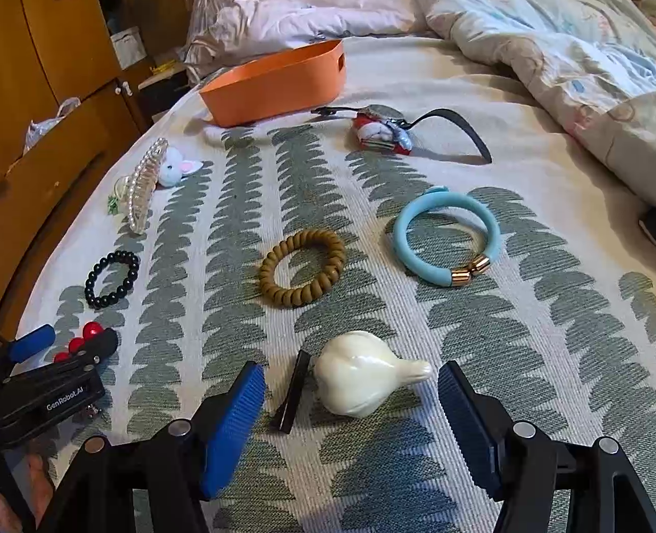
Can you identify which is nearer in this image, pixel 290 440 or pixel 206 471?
pixel 206 471

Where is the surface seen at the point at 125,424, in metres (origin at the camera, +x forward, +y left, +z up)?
(0.150, 0.129, -0.095)

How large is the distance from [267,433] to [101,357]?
0.133 meters

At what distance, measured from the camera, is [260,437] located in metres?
0.130

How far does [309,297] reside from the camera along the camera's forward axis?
6.46 inches

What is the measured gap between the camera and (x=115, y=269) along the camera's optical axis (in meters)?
0.250

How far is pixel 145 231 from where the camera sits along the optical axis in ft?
0.901

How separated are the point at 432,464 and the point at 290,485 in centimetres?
6.1

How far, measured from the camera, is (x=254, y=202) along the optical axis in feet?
0.861

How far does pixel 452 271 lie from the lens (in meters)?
0.152

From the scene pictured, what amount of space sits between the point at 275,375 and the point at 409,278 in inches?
3.26

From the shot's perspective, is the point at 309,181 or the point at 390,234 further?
the point at 309,181

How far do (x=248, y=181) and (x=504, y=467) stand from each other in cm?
29.6

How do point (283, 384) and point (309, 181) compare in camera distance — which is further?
point (309, 181)

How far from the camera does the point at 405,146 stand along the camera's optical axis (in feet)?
0.798

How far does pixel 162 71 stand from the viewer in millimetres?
1222

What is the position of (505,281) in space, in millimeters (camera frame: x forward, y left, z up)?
(151, -95, -7)

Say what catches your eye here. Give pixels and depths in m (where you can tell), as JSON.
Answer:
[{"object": "white shell-shaped clip", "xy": [363, 379], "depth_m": 0.104}, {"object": "light blue bangle", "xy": [447, 236]}, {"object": "Santa headband", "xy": [380, 131], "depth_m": 0.259}, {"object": "black clip", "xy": [293, 392], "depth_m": 0.131}, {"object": "brown spiral hair tie", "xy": [301, 267]}, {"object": "crumpled duvet", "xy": [585, 60]}]
